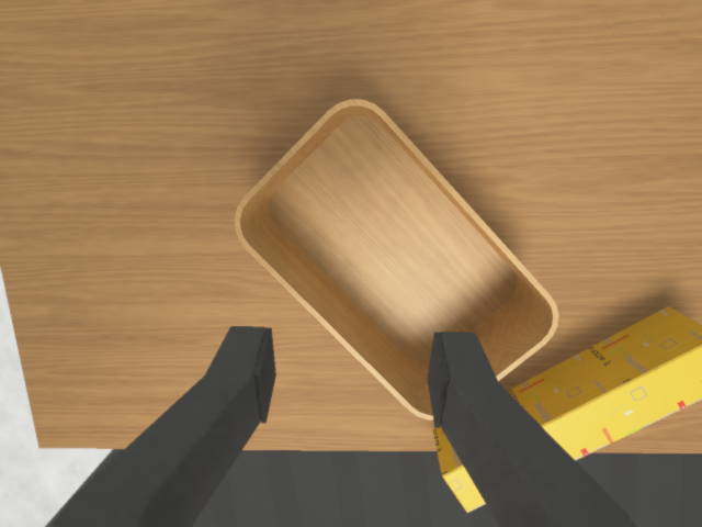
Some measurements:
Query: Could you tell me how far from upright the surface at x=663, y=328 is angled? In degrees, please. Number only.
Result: 0
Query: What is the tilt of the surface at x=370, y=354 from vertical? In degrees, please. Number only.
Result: 0
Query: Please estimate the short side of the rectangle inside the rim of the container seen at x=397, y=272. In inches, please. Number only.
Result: 3.1
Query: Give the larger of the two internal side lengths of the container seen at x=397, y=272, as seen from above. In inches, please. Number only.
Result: 5.3
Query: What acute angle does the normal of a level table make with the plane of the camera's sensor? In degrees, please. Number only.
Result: 76
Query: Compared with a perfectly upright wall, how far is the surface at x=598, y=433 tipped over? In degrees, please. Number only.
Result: 90
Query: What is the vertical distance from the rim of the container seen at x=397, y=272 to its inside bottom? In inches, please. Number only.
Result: 2.2
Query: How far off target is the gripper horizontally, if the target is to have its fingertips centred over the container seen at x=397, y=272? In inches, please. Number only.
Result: 0.6
